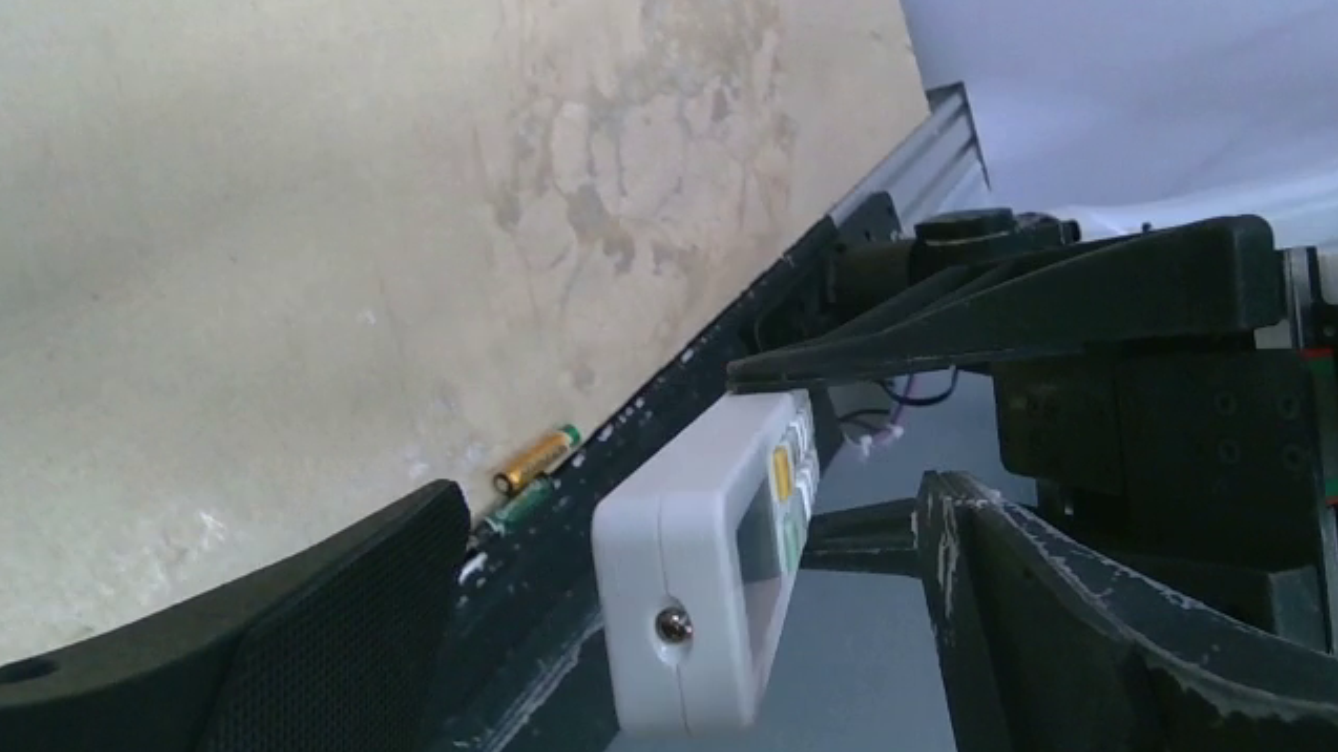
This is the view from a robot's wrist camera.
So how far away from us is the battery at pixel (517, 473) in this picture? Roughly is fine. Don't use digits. Fourteen inches.
